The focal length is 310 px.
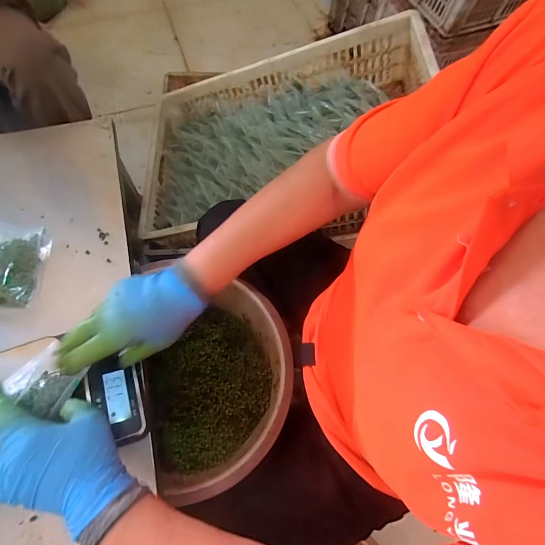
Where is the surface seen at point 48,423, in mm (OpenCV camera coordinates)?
(-206, 138, 273)

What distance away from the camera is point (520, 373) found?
0.154 metres

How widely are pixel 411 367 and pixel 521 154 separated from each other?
5.98 inches

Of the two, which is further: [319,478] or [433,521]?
[319,478]

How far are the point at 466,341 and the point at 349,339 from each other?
17.1cm

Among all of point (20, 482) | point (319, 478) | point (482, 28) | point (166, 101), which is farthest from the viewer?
point (482, 28)

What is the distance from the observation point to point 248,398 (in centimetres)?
51.4

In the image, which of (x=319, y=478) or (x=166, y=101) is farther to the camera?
(x=166, y=101)

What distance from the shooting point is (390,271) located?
0.900 feet

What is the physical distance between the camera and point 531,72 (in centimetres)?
18.7

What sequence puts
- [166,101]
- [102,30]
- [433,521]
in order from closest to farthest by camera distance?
[433,521] < [166,101] < [102,30]

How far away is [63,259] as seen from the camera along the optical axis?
1.518 ft

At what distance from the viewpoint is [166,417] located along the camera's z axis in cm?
50.2

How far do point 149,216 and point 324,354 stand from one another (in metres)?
0.539

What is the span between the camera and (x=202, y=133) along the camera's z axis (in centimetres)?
82.3

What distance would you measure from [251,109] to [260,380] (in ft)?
2.173

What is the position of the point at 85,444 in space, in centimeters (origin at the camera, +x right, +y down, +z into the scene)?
(-16.8, 15.5, 27.0)

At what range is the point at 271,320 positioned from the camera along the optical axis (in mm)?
538

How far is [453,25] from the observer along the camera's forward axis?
0.979m

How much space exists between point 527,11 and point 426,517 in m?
0.326

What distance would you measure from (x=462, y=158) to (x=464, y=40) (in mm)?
1095

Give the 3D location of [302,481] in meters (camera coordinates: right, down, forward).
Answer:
(0.040, 0.290, 0.437)
